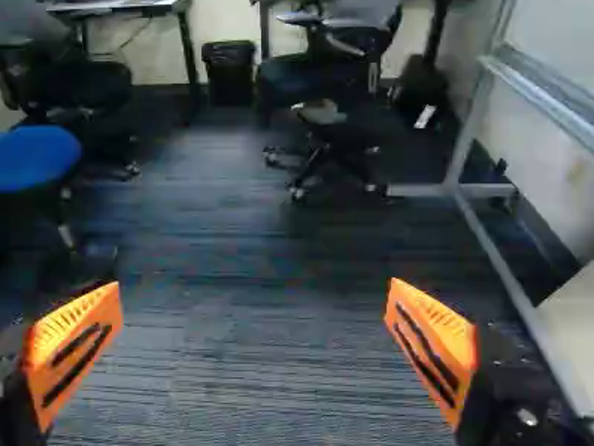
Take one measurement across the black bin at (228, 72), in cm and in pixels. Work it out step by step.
Real span ≈ 43.5 cm
Edge pixels: (228, 41), (228, 106)
Span in the image = 106 − 41 = 65 px
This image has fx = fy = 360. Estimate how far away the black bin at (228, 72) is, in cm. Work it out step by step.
Depth = focal length × real span / span in the image = 360 × 43.5 / 65 = 240.9 cm
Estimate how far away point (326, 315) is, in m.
1.201
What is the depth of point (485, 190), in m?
1.533
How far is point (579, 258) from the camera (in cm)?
117.8
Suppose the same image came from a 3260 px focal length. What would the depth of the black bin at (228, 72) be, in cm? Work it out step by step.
Depth = focal length × real span / span in the image = 3260 × 43.5 / 65 = 2181.7 cm
